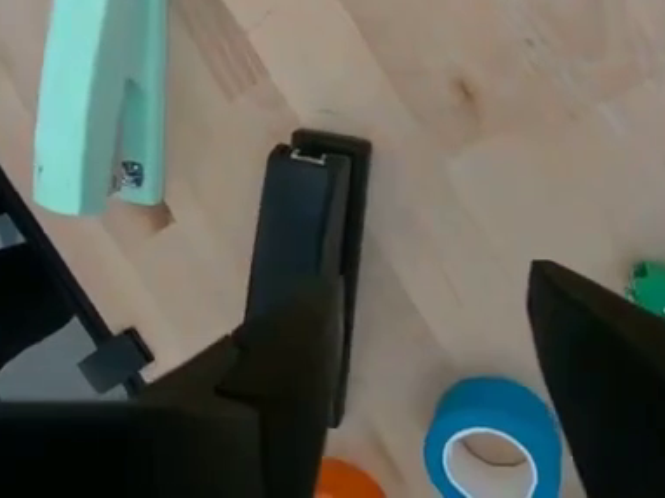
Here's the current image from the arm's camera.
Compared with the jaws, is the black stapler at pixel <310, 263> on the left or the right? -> left
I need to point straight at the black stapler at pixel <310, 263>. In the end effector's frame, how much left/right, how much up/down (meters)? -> 0.039 m left / 0.052 m down
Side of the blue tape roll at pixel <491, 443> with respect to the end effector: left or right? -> right
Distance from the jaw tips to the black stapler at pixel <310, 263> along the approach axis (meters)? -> 0.107 m
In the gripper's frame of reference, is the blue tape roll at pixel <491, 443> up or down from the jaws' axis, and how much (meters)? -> 0.155 m down
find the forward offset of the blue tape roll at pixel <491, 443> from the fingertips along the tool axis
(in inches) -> 4.6 in
